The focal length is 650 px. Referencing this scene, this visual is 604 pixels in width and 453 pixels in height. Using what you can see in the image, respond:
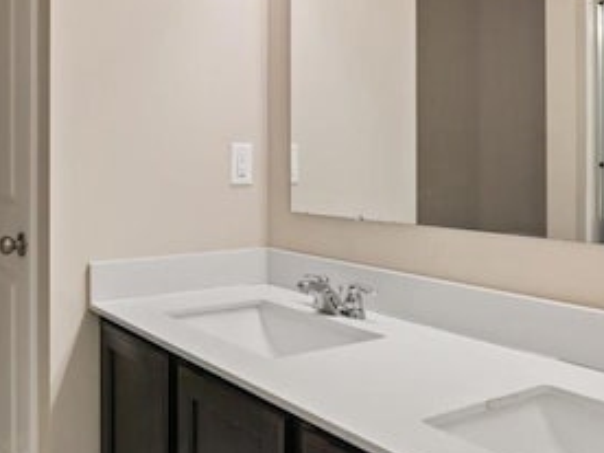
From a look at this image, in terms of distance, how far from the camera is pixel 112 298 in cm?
163

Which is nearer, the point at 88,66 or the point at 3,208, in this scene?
the point at 88,66

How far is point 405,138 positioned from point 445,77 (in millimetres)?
168

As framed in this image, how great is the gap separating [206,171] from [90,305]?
1.62 ft

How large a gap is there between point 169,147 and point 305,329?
0.59 metres

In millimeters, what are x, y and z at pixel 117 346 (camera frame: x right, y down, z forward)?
(-451, 292, 1541)

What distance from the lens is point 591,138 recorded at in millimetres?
1313

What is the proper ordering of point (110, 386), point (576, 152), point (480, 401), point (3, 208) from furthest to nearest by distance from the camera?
point (3, 208) → point (110, 386) → point (576, 152) → point (480, 401)

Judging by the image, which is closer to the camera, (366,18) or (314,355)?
(314,355)

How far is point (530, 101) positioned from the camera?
1.40m

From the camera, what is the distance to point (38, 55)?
1553 mm

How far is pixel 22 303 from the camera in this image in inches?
68.4

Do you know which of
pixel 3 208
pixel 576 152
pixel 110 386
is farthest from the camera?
pixel 3 208

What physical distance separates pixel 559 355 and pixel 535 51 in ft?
1.91

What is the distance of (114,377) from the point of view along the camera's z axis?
1566 mm

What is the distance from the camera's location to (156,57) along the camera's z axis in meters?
1.68

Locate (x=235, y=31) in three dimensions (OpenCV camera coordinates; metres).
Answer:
(-0.20, -0.56, 1.84)

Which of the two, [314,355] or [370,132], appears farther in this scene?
[370,132]

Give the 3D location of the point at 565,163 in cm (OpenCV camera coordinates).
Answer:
(48, -12, 135)

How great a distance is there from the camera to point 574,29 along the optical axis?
132 centimetres

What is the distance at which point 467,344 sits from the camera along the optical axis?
1.42m

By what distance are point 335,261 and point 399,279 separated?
208 millimetres

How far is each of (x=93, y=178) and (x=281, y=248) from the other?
2.00 feet
